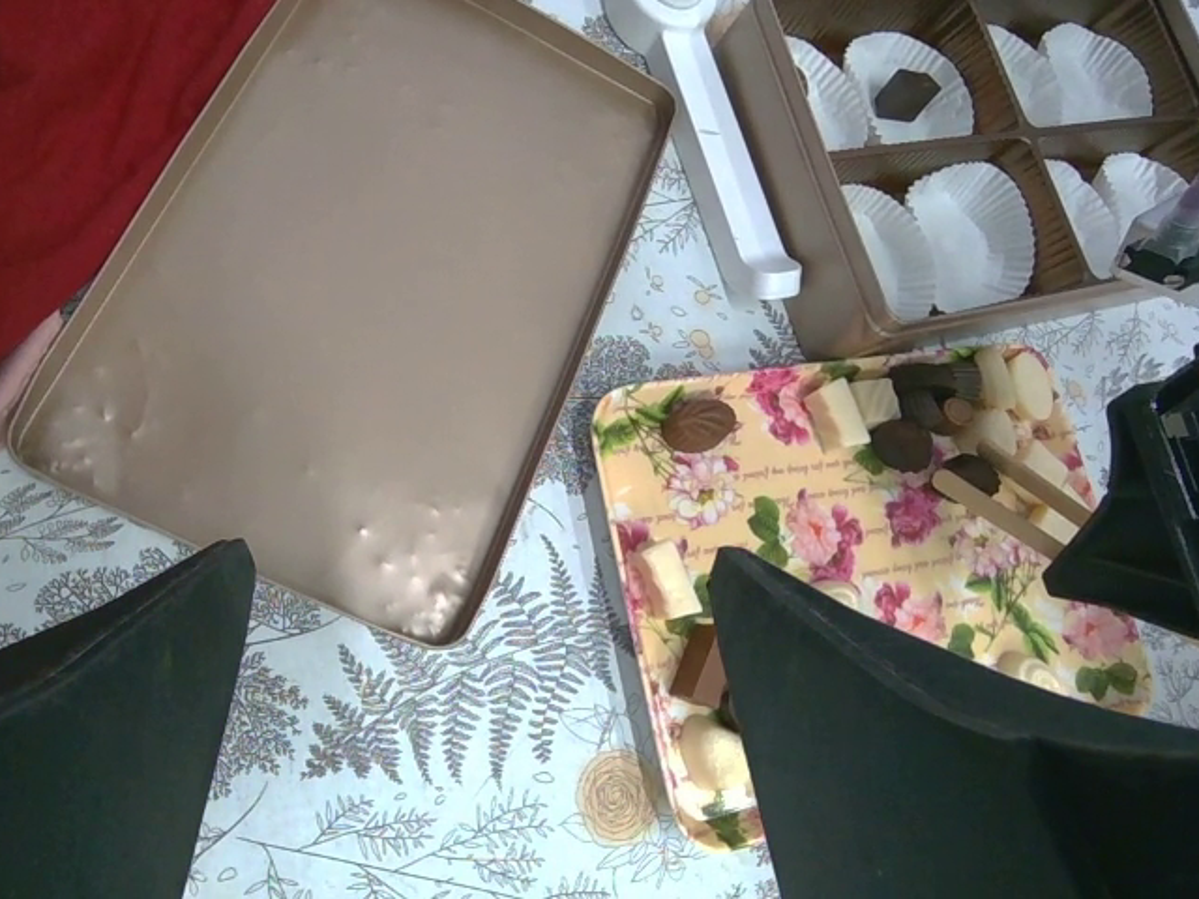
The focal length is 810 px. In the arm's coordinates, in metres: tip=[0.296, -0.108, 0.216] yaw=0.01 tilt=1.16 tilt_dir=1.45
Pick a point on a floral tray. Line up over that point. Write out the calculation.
Floral tray: at (842, 519)
Where the gripper would land: (359, 627)
Error right in the image ≈ 0.244 m
Error up in the image ≈ 0.058 m
Image right, in the arm's axes = (cos(yaw), sin(yaw)) = (cos(0.01), sin(0.01)) = (1.000, 0.010)
Image up, in the arm's axes = (-sin(yaw), cos(yaw)) = (-0.010, 1.000)
Move = error right × image right + error up × image up = 0.244 × (1.000, 0.010) + 0.058 × (-0.010, 1.000) = (0.243, 0.060) m
Goal = tip + move = (0.296, -0.108) + (0.243, 0.060) = (0.539, -0.048) m
Length of the move = √(0.243² + 0.060²) = 0.250 m
Lined up before moving (within 0.02 m)? 0.250 ≥ 0.02, so no
